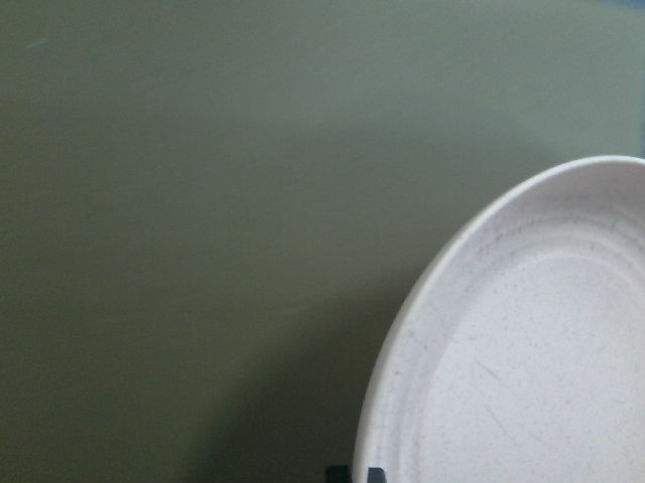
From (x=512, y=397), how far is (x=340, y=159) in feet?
0.413

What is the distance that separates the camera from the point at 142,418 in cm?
19.8

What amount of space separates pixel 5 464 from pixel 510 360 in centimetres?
20.5

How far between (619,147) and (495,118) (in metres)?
0.085

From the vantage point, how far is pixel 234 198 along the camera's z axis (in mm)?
204

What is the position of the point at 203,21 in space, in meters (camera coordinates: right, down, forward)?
(-0.050, -0.093, 0.196)

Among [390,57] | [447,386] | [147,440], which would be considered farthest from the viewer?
[390,57]

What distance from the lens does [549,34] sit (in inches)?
9.78

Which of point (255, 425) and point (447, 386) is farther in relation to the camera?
point (255, 425)

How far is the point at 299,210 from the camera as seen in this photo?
0.213 metres

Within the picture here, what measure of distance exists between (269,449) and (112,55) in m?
0.182

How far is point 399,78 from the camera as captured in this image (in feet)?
0.734

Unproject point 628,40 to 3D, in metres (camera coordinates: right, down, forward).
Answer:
(0.174, -0.116, 0.265)

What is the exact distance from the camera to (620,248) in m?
0.211

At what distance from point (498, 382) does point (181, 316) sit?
0.437ft

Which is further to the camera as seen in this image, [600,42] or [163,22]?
[600,42]

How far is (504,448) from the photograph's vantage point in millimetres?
187

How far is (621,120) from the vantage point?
26.7 centimetres

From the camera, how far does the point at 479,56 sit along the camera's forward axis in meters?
0.237

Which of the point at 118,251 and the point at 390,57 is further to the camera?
the point at 390,57

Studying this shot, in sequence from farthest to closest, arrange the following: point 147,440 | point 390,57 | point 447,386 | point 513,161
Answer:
point 513,161 → point 390,57 → point 147,440 → point 447,386

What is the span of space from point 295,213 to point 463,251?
77mm

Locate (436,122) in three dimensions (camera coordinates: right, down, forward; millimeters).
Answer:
(56, -60, 232)
